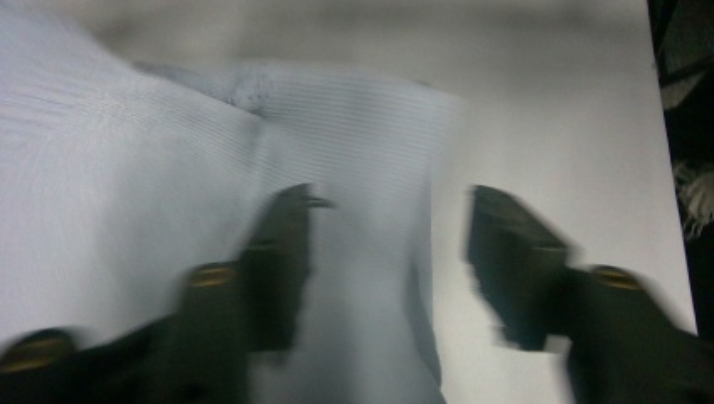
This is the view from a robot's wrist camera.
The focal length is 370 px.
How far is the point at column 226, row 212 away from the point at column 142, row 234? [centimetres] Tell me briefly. Somewhere around 3.5 centimetres.
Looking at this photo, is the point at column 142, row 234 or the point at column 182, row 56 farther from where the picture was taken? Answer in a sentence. The point at column 182, row 56 lies farther out.
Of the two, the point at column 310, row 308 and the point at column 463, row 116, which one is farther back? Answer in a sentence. That would be the point at column 463, row 116.
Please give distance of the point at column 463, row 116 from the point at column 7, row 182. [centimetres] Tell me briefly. Looks like 20.9 centimetres.
